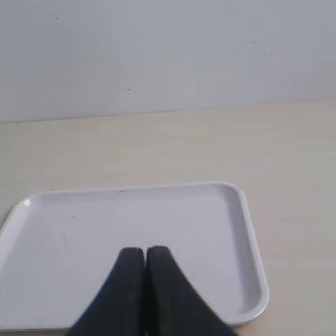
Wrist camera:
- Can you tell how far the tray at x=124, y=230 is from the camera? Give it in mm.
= 442
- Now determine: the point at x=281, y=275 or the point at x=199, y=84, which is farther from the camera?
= point at x=199, y=84
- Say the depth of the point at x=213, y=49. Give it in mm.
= 647
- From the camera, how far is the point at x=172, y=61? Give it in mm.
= 660
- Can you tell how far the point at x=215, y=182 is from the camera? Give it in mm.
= 493
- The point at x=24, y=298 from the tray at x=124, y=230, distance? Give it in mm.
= 117
